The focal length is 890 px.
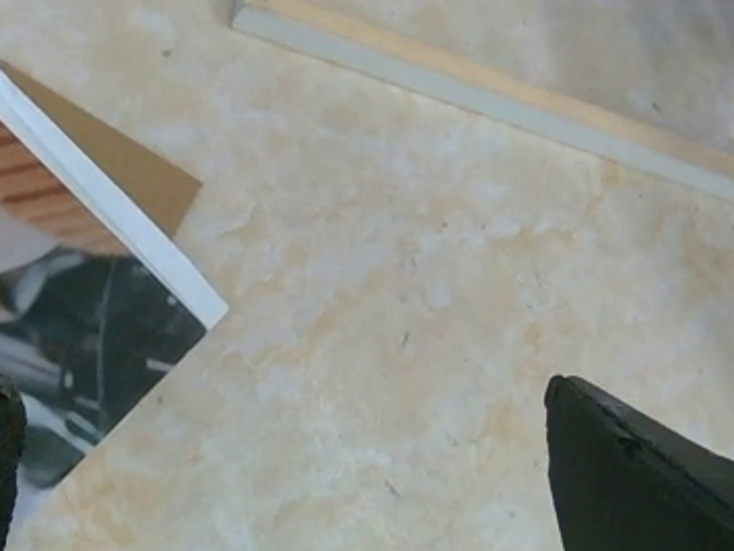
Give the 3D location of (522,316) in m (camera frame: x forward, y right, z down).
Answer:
(0.462, 0.078, 0.021)

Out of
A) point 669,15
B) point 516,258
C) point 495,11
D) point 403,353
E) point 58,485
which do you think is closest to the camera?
point 58,485

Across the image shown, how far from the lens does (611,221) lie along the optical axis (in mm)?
500

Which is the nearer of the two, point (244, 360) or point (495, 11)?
point (244, 360)

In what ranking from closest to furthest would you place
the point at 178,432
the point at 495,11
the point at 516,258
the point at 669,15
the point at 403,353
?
the point at 178,432
the point at 403,353
the point at 516,258
the point at 495,11
the point at 669,15

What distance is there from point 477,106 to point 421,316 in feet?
0.398

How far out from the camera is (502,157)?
0.481 m

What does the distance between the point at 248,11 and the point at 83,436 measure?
0.215 metres

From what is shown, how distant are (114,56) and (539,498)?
0.957ft

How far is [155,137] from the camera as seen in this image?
1.330 feet

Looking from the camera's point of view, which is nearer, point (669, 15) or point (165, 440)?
point (165, 440)

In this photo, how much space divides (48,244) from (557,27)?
31.3 cm

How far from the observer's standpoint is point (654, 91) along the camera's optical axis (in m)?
0.537

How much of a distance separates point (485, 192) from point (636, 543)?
1.202 ft

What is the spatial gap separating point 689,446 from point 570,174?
15.56 inches

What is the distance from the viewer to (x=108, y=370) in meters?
0.364

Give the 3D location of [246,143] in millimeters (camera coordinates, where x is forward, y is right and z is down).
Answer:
(423, -58, -63)

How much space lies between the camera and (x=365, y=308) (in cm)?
42.7

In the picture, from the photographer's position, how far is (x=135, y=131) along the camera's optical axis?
0.402 metres

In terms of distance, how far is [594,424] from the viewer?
0.424 feet

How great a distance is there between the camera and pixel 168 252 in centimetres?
38.6

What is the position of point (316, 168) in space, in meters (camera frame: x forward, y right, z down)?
(0.435, -0.026, -0.052)

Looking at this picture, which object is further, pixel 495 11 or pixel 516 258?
pixel 495 11
